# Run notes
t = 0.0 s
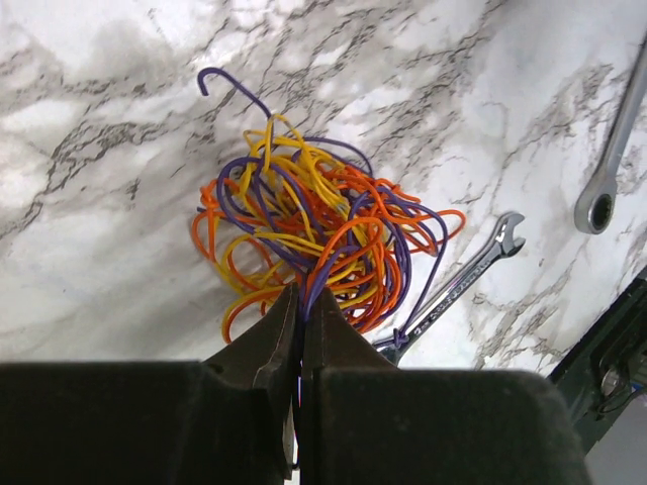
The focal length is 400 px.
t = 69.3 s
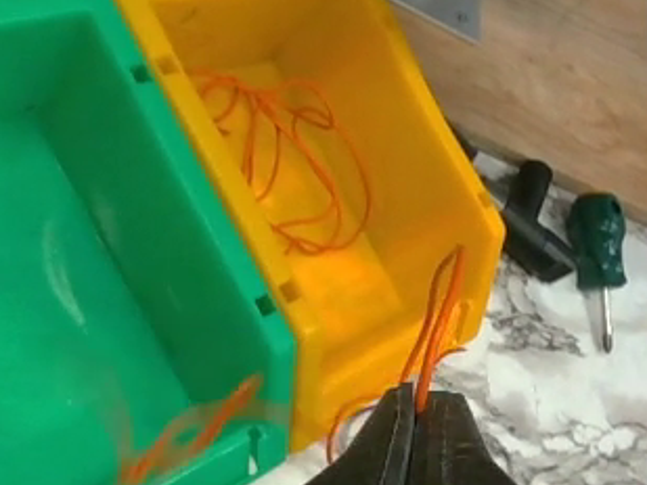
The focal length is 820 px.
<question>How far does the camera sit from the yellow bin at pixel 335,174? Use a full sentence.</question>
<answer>Seen from the camera, the yellow bin at pixel 335,174 lies at a depth of 0.415 m.</answer>
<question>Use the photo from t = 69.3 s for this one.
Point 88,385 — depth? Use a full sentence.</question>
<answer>The estimated depth of point 88,385 from the camera is 0.327 m.</answer>
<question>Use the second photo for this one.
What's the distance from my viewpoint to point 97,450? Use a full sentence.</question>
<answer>The depth of point 97,450 is 0.319 m.</answer>
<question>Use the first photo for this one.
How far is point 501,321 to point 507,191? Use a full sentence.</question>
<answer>Measured in 3D, the distance from point 501,321 to point 507,191 is 0.093 m.</answer>
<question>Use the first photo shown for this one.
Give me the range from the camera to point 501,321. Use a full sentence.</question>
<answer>The distance between the lens and point 501,321 is 0.282 m.</answer>
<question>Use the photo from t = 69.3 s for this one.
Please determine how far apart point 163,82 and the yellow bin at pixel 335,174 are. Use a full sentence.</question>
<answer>Measured point to point, point 163,82 and the yellow bin at pixel 335,174 are 0.135 m apart.</answer>
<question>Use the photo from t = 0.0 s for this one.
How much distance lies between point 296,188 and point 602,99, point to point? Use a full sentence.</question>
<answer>Measured point to point, point 296,188 and point 602,99 are 0.273 m apart.</answer>
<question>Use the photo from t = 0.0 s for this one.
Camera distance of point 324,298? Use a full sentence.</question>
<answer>From where the picture was taken, point 324,298 is about 0.127 m away.</answer>
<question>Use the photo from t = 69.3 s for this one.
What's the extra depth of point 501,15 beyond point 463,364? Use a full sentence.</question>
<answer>The additional distance from the camera to point 501,15, beyond point 463,364, is 0.091 m.</answer>
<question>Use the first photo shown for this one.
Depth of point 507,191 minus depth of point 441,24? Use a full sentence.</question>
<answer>The depth gap between point 441,24 and the farther point 507,191 is 0.054 m.</answer>
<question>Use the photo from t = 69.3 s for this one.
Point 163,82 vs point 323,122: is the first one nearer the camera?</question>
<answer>yes</answer>
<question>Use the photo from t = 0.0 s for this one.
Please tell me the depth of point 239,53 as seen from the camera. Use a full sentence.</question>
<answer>The distance from the camera to point 239,53 is 0.157 m.</answer>
